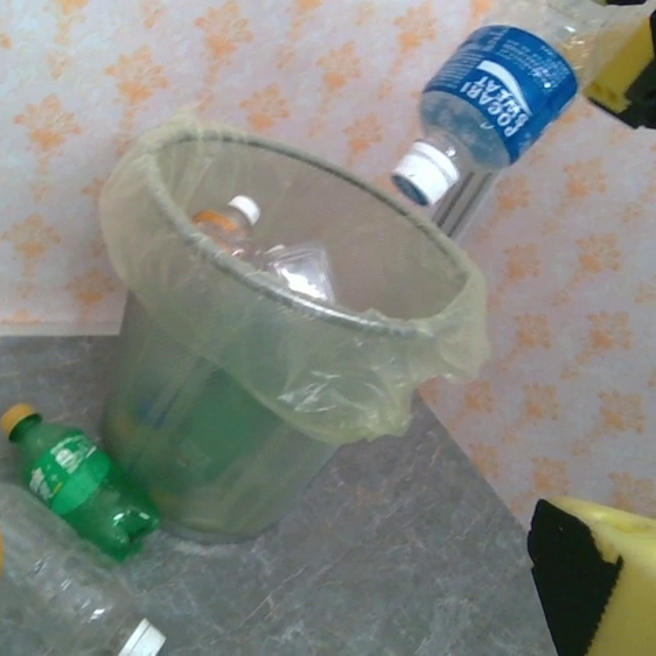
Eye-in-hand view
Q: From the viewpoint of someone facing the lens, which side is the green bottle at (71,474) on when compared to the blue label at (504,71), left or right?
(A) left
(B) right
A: (B)
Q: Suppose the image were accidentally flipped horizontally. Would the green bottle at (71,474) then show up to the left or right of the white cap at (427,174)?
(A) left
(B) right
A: (B)
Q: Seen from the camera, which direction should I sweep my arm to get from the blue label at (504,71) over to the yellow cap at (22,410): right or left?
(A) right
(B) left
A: (B)
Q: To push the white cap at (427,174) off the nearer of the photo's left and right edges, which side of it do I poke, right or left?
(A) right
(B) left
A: (B)
